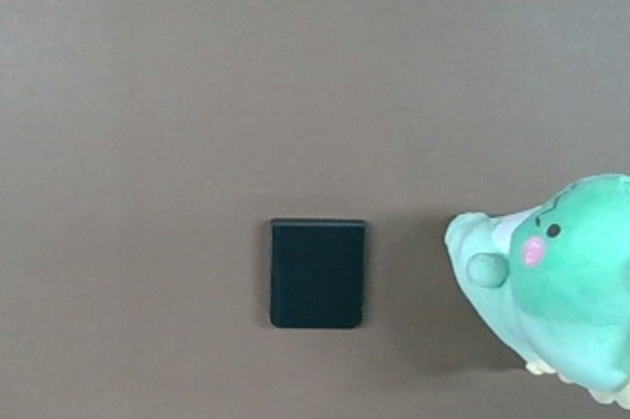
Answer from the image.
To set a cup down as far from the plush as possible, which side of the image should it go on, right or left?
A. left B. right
A. left
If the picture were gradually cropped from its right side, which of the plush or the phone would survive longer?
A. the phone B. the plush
A. the phone
